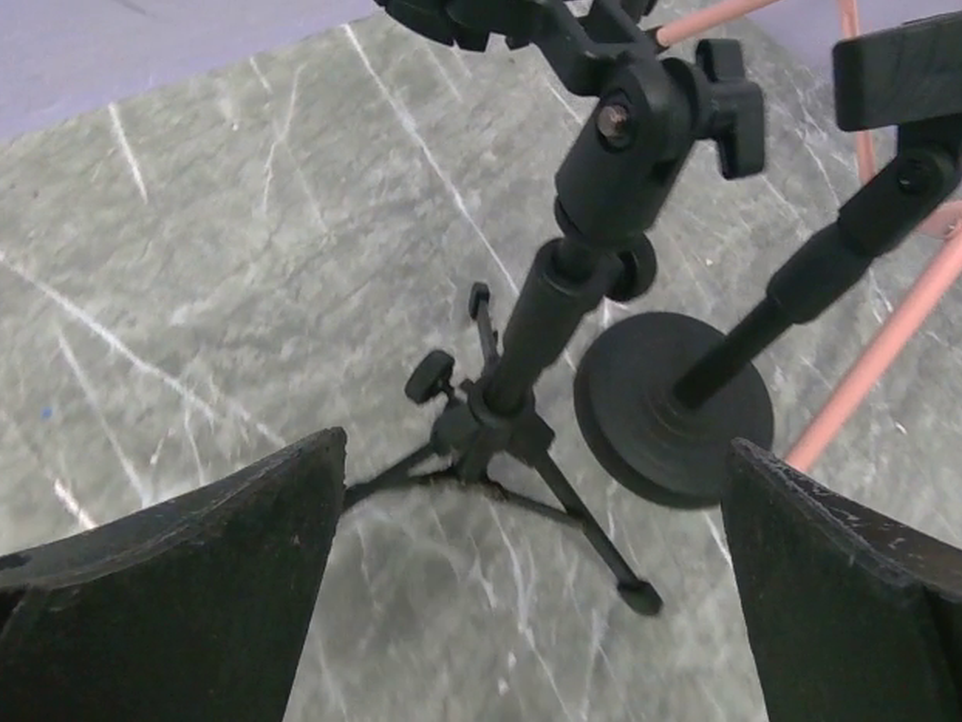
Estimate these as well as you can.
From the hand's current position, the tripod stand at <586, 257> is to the right.
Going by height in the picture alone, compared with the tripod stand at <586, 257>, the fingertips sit lower.
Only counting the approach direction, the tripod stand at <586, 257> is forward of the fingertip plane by 1.5 in.
